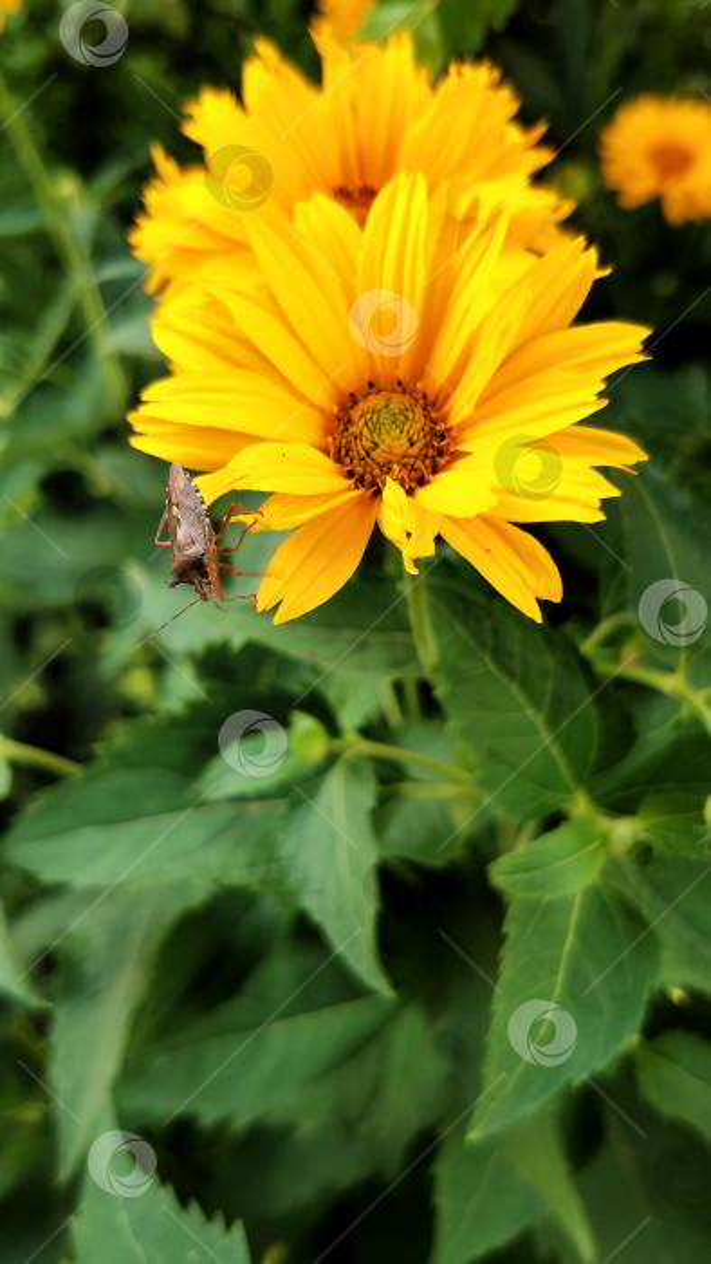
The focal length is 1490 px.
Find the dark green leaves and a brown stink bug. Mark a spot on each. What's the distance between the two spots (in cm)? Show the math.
Dark green leaves: pixel (562, 999), depth ~ 21.7 cm
Brown stink bug: pixel (195, 542), depth ~ 19.4 cm
Offset in the image plane ~ 8.3 cm
Depth offset = 21.7 - 19.4 = 2.3 cm
Straight-line distance = sqrt(offset in the image plane**2 + depth offset**2) = sqrt(8.3**2 + 2.3**2) = 8.6 cm
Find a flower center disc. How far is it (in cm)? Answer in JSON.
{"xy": [390, 439], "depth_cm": 22.0}
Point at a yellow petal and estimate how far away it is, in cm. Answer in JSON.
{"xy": [277, 472], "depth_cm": 19.1}
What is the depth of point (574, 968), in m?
0.22
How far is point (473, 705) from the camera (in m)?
0.23
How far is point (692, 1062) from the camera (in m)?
0.27
